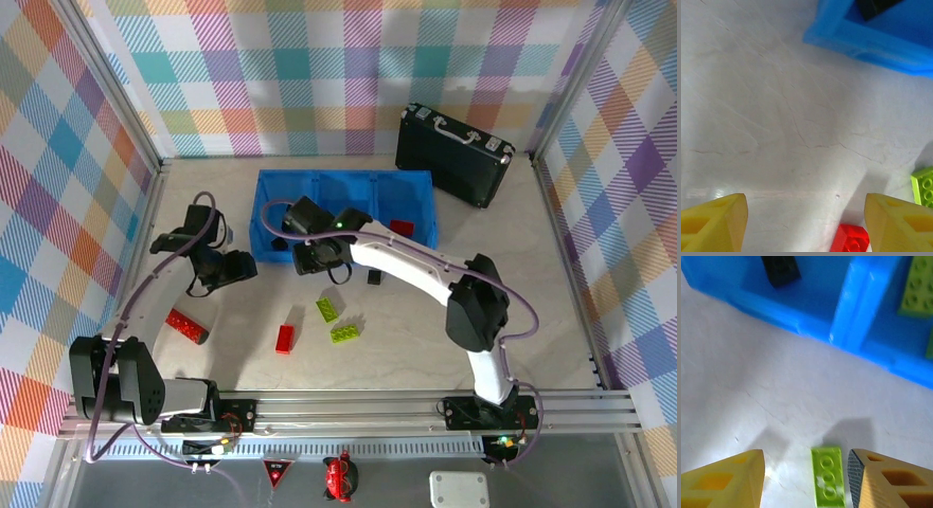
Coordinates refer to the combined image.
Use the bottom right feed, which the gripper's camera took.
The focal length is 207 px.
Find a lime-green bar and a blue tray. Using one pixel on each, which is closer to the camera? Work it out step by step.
Lime-green bar: at (828, 475), depth ≈ 21.7 cm
Blue tray: at (858, 305), depth ≈ 12.9 cm
Compare the depths: 12.9 < 21.7
Closer: blue tray
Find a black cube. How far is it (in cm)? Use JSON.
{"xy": [781, 267], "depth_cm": 20.5}
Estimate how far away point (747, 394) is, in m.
0.243
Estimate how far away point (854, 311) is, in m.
0.134
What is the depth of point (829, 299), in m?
0.218
